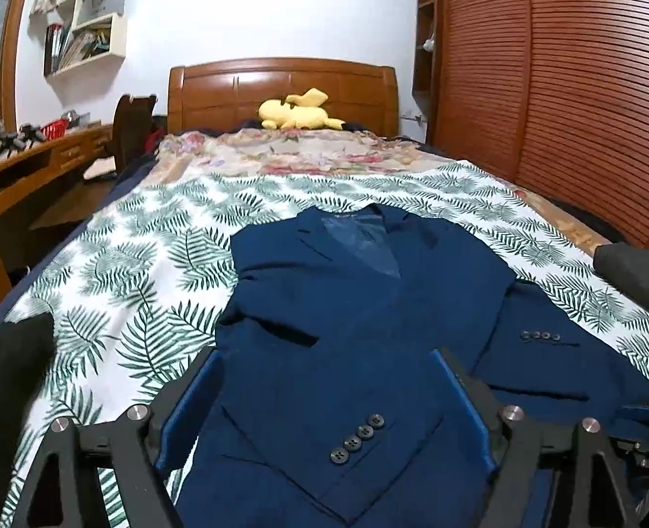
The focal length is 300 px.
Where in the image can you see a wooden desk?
(14,175)

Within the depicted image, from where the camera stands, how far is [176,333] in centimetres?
30.6

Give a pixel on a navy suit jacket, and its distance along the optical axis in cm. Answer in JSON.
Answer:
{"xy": [357, 297], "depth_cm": 36.3}

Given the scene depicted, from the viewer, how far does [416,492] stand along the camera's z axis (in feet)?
0.52

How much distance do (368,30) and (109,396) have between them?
2165 millimetres

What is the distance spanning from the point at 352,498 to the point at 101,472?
19.7cm

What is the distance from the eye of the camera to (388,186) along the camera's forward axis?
2.730 feet

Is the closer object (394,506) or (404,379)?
(394,506)

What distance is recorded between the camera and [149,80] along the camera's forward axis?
1.35 meters

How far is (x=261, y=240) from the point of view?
0.48 m

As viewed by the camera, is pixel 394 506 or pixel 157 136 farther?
pixel 157 136

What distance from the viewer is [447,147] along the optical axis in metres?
1.47

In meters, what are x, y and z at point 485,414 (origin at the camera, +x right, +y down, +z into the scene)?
(0.045, 0.042, 0.068)

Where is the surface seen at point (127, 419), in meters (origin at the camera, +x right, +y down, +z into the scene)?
(-0.056, 0.043, 0.063)

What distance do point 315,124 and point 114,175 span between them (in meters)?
1.04

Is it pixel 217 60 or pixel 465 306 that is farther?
pixel 217 60

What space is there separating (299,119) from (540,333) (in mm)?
1491

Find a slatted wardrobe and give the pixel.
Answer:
(577, 91)

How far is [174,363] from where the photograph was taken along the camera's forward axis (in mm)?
270

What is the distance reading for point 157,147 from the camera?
48.42 inches

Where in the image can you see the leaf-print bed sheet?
[136,286]

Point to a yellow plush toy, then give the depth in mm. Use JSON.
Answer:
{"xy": [298, 111], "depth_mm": 1473}
